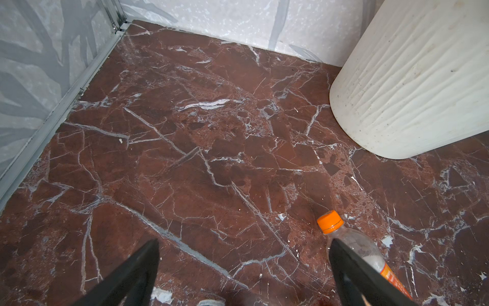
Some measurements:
where's the orange-capped bottle relative to the fingertips? xyz in millimetres, axes x right, y down, z forward

(141, 51, 120)

